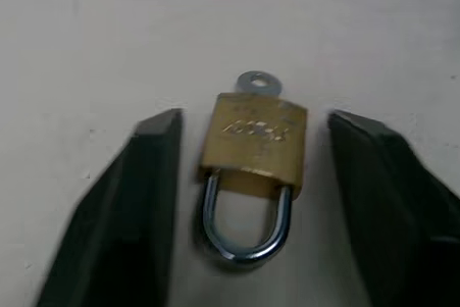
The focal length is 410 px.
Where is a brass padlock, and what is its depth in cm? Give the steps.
Location: (253, 153)
Edge pixels: (200, 164), (302, 173)
Size in the image = √((302 − 200)² + (173 − 164)²) = 102 px
Actual size ≈ 2.3 cm
Depth = focal length × actual size / size in the image = 410 × 2.3 / 102 = 9.2 cm
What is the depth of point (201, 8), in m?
0.139
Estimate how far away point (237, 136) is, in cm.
9.4
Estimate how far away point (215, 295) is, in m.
0.081
